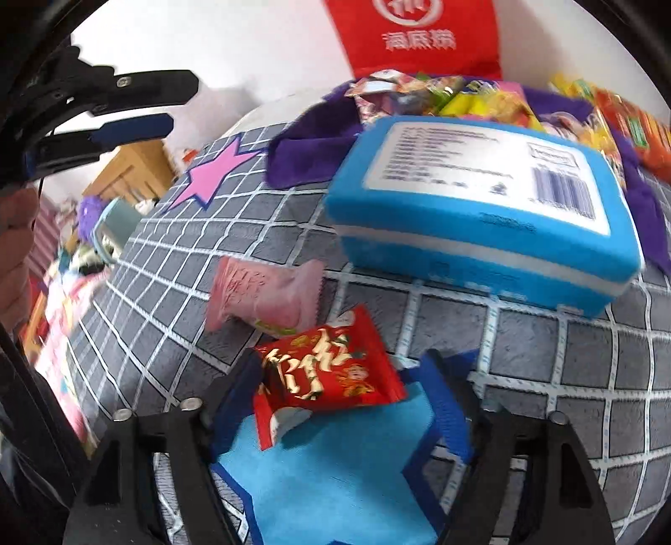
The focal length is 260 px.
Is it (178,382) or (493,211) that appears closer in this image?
(493,211)

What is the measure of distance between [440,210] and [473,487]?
0.309 ft

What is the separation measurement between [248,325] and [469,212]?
0.139m

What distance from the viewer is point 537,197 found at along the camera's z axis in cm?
7.9

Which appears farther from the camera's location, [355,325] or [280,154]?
[280,154]

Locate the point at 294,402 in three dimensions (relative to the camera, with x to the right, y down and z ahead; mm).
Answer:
(-20, 51, 104)

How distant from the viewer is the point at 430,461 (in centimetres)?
8.9

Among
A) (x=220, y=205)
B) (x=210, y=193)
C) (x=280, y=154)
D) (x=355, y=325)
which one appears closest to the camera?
(x=355, y=325)

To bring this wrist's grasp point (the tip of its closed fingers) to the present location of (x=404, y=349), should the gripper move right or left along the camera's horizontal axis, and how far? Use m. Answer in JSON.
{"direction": "right", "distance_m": 0.031}

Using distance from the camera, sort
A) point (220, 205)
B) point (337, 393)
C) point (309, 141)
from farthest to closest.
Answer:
point (220, 205) → point (309, 141) → point (337, 393)

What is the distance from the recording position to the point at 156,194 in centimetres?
79.1

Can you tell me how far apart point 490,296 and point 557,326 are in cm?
4.4

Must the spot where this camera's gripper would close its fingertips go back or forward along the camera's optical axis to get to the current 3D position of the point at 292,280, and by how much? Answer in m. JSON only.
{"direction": "forward", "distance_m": 0.022}

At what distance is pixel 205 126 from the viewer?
44.0cm

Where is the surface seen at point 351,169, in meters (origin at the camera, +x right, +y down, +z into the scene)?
(0.005, -0.058, 0.120)

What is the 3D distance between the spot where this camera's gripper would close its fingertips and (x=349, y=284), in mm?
44

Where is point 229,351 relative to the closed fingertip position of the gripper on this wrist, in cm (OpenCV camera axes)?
(-7.1, 0.5, 2.0)

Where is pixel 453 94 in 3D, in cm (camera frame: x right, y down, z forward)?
(10.2, -17.2, 16.9)

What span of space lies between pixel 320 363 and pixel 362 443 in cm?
4.3

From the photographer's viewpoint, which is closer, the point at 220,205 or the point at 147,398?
the point at 147,398

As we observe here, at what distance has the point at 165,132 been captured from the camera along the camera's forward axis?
12.0cm

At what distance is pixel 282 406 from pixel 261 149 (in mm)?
326

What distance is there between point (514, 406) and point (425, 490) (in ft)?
0.183

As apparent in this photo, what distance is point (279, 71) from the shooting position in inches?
16.02

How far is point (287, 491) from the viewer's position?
0.095 m

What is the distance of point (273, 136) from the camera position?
0.316 metres

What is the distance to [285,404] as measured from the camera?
10.3cm
